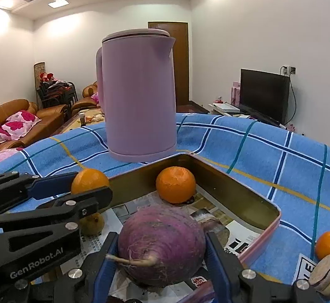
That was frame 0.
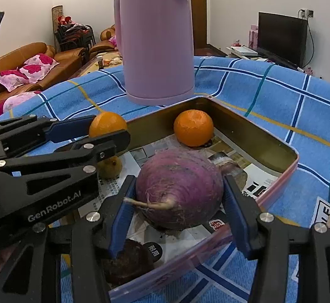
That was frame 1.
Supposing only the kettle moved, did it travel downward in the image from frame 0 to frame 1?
no

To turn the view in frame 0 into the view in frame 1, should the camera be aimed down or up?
down

